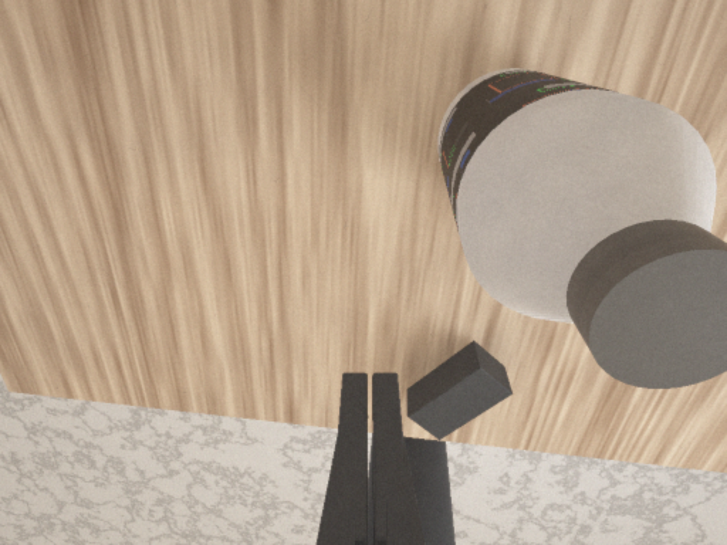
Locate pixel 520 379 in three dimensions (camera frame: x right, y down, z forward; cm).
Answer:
(10.5, 7.1, 28.6)

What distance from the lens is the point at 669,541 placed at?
1450mm

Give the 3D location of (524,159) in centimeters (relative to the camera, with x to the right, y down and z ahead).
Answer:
(3.9, -2.7, 10.4)

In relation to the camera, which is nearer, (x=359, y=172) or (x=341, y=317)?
(x=359, y=172)

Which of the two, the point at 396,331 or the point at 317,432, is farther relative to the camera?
the point at 317,432

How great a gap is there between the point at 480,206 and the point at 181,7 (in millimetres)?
178

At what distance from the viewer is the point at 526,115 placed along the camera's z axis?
0.112m

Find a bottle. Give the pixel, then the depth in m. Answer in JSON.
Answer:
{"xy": [578, 193], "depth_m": 0.093}

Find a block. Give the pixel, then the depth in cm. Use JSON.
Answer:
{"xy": [457, 391], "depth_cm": 26.0}

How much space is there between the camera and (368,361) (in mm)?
290

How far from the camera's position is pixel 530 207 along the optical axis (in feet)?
0.329

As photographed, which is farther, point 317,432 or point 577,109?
point 317,432

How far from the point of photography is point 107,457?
150.8cm

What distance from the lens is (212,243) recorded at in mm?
257

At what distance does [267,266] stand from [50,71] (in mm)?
147

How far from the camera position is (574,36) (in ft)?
0.624

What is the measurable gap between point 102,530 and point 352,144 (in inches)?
84.87

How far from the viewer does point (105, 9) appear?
20.2 cm

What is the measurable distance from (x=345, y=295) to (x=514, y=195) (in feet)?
0.566
